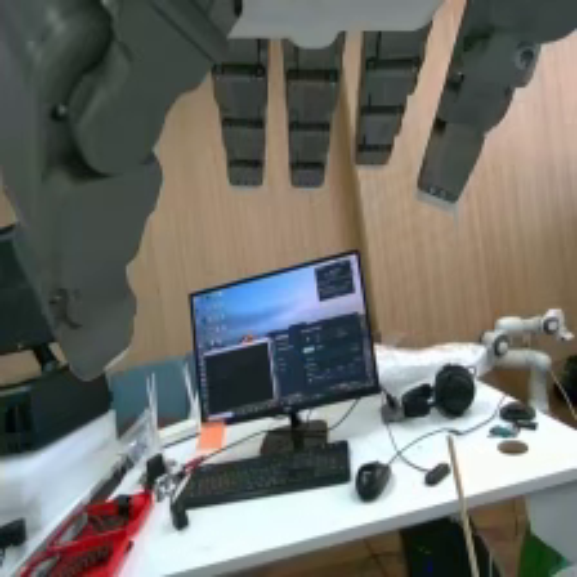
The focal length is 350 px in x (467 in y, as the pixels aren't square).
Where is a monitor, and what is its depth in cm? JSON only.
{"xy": [289, 341], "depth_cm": 104.7}
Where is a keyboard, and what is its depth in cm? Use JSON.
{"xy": [325, 464], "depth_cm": 85.7}
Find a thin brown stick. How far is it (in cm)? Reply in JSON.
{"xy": [470, 542], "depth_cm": 32.0}
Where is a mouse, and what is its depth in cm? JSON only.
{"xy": [372, 480], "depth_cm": 73.2}
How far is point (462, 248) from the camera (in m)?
2.547
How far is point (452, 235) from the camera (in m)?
2.538
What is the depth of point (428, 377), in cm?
108.5
